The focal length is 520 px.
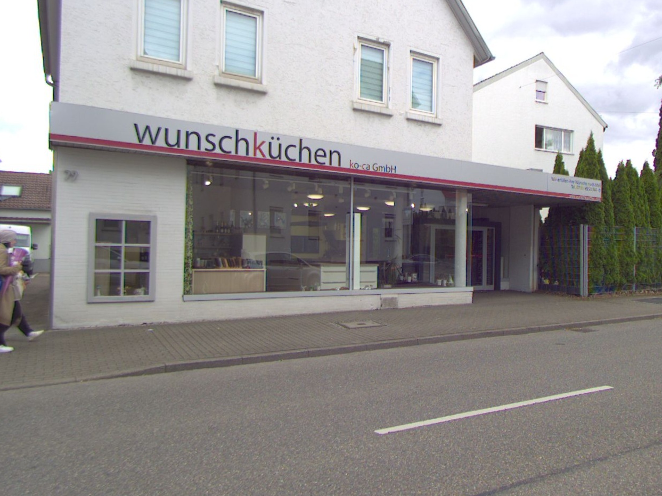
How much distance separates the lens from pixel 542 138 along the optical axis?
3150 cm

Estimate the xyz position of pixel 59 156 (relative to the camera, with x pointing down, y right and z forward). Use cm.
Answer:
(-147, -449, 932)

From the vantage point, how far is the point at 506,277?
18.0 meters

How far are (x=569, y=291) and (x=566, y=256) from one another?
1.12 meters

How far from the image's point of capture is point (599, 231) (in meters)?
15.6

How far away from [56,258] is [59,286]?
0.45 meters

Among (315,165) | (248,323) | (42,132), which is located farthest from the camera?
(315,165)

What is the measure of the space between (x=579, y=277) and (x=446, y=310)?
654 cm

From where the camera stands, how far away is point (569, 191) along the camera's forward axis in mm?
14298

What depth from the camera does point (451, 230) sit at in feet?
43.7

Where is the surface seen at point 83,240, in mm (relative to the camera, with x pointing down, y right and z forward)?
(-121, -4184, 9496)

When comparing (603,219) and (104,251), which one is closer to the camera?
(104,251)

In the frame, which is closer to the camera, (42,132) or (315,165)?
(42,132)

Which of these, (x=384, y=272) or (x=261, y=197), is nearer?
(x=384, y=272)

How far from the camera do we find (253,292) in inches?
424

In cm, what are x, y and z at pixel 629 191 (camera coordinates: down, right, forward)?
(-181, 998, 1655)

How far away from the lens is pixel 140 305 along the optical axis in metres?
9.87

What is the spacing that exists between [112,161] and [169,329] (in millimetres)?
3022

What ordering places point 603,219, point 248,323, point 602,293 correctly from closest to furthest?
1. point 248,323
2. point 602,293
3. point 603,219

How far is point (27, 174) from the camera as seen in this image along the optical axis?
121 ft

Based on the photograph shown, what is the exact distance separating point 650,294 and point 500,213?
18.1 ft

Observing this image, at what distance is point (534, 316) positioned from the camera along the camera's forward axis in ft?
34.9

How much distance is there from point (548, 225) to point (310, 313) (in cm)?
967
